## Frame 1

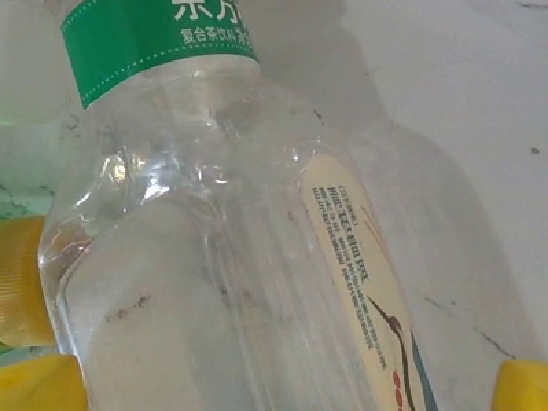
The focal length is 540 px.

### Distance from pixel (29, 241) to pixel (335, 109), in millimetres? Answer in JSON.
{"answer_mm": 80}

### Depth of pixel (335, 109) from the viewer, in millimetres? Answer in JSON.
{"answer_mm": 141}

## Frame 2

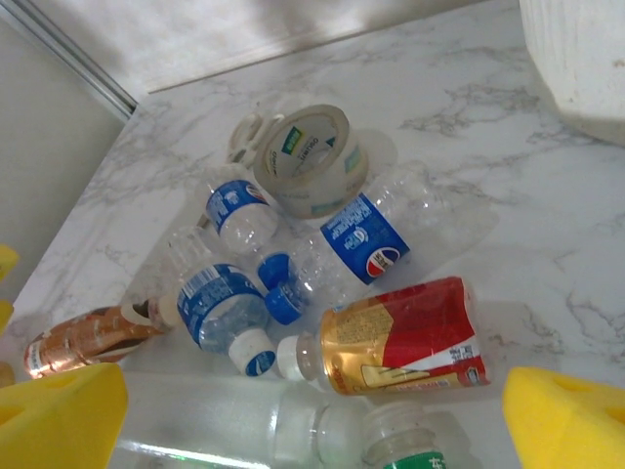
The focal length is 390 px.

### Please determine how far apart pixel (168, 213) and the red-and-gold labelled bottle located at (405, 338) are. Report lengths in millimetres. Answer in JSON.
{"answer_mm": 376}

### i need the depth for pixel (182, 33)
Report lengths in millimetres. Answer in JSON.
{"answer_mm": 582}

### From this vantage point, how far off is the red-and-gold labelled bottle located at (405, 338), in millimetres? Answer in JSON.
{"answer_mm": 210}

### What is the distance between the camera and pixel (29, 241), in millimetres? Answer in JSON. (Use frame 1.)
{"answer_mm": 120}

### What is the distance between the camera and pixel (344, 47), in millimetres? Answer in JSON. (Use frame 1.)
{"answer_mm": 140}

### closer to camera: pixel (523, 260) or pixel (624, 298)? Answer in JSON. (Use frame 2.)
{"answer": "pixel (624, 298)"}

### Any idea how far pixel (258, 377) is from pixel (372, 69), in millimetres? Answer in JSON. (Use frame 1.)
{"answer_mm": 85}

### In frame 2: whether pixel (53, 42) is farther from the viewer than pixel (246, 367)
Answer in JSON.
{"answer": true}

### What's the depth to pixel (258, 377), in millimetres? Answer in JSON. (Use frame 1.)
{"answer_mm": 88}

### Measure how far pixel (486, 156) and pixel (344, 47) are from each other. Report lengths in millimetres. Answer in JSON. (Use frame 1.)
{"answer_mm": 46}

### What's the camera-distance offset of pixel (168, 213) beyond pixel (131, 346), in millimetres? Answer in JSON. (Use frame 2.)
{"answer_mm": 124}

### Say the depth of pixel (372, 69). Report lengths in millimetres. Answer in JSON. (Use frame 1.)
{"answer_mm": 138}

